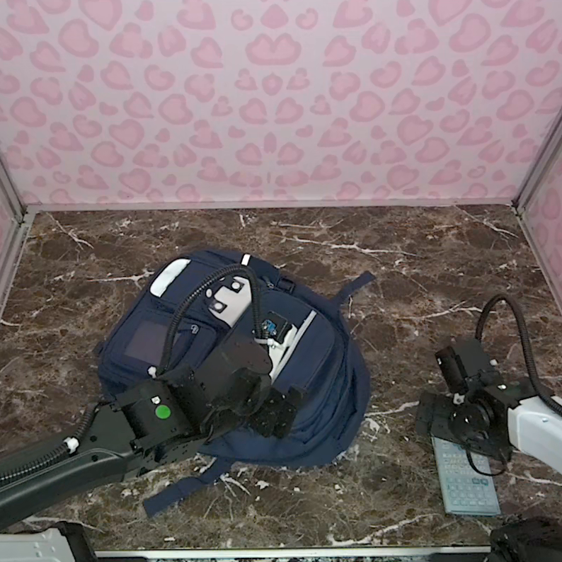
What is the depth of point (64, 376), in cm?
96.3
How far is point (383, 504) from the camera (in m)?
0.823
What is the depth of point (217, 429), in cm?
58.3
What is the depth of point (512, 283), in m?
1.087
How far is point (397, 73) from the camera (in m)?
1.024
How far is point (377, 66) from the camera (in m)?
1.007
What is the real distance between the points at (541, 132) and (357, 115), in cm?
40.1
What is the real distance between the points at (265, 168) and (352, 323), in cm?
39.8
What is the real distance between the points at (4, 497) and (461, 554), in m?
0.655
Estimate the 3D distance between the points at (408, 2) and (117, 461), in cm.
86.2
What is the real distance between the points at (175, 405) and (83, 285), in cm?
61.0
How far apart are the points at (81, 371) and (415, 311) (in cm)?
65.0
